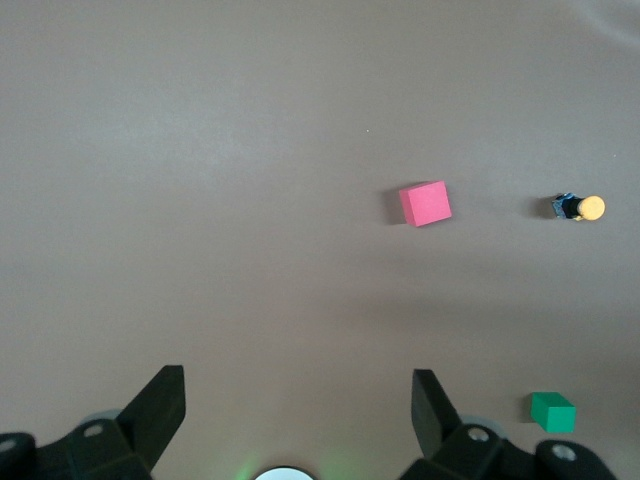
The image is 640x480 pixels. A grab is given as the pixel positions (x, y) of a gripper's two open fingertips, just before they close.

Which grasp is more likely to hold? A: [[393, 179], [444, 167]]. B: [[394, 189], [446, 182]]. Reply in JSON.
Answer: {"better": "B", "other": "misses"}

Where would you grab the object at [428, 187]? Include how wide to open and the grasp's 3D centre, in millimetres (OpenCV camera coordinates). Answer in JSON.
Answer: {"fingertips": [[415, 177], [431, 227]], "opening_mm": 87, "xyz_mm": [166, -68, 639]}

